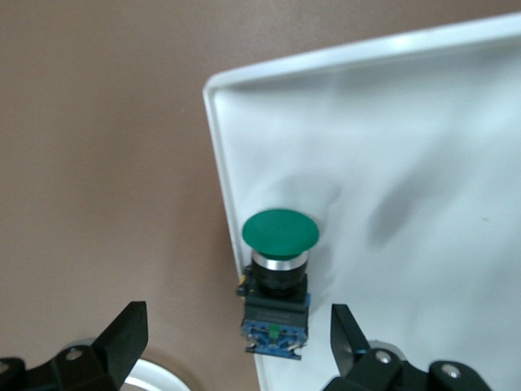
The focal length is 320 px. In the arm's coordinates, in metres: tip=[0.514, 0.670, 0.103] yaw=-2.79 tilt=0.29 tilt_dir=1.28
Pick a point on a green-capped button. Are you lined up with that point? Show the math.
Green-capped button: pixel (281, 234)
Spot straight below the gripper: (259, 259)
Gap right in the image ≈ 0.014 m
Gap up in the image ≈ 0.015 m
Image right, in the arm's axes = (cos(yaw), sin(yaw)) = (cos(-2.79), sin(-2.79)) = (-0.939, -0.344)
Image up, in the arm's axes = (-sin(yaw), cos(yaw)) = (0.344, -0.939)
Move = gap right × image right + gap up × image up = 0.014 × (-0.939, -0.344) + 0.015 × (0.344, -0.939) = (-0.008, -0.019) m
New position = tip + move = (0.514, 0.670) + (-0.008, -0.019) = (0.506, 0.651) m
Distance to move = √((-0.008)² + (-0.019)²) = 0.021 m
Lined up (within 0.02 m)? 0.021 ≥ 0.02, so no
